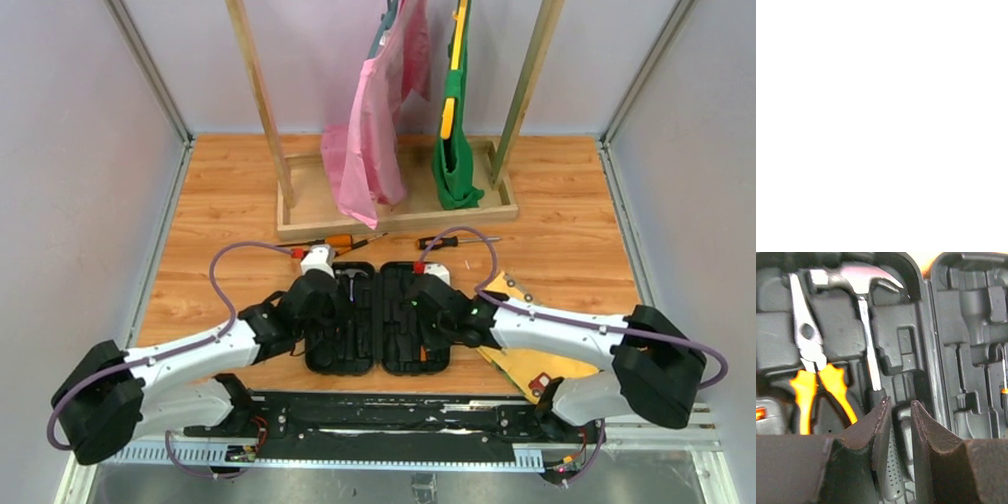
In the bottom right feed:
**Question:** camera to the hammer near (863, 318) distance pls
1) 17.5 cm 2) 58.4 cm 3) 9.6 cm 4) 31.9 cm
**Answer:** 1

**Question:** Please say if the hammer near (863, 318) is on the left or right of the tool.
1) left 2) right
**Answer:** 1

